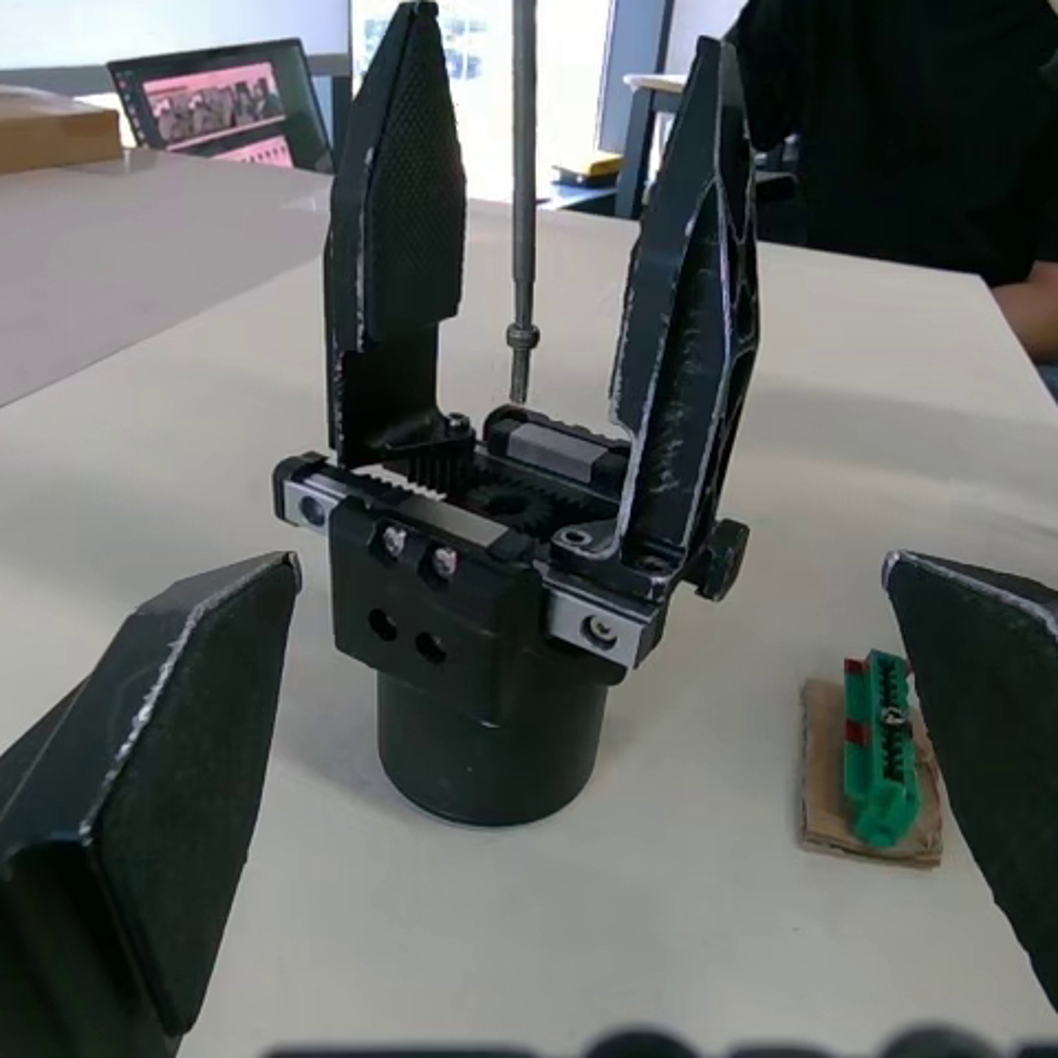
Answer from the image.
Input: So how far away from us is the small green-topped block in this picture? Roughly is fine.
Output: Roughly 17 cm.
